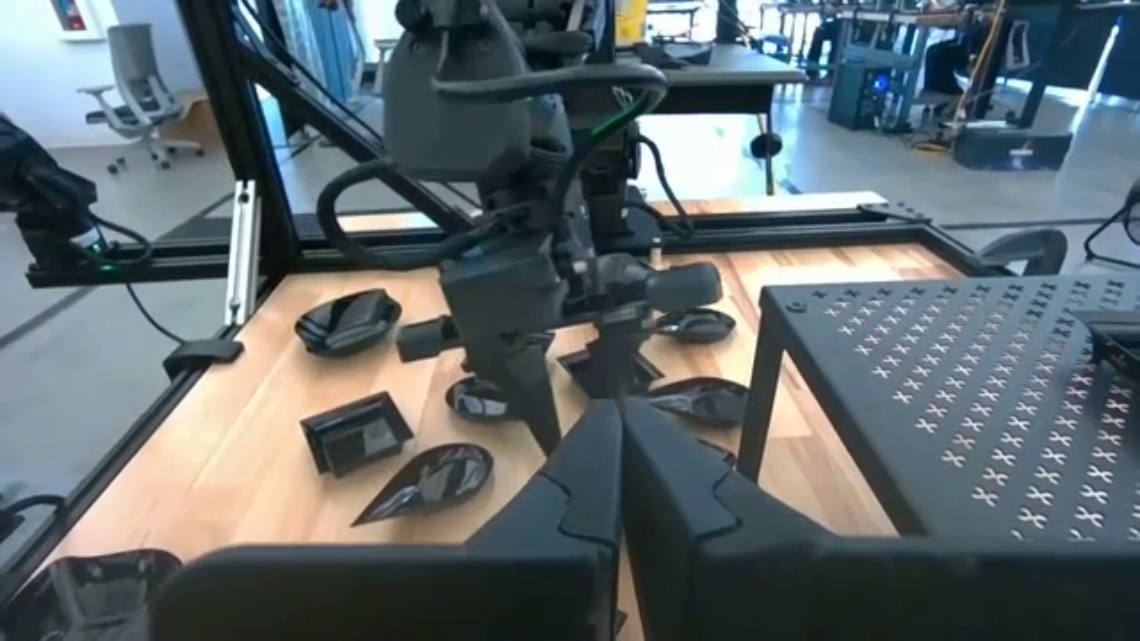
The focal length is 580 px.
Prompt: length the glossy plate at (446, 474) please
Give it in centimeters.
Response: 7.5 centimeters.

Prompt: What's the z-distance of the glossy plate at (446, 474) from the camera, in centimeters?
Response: Approximately 35.8 centimeters.

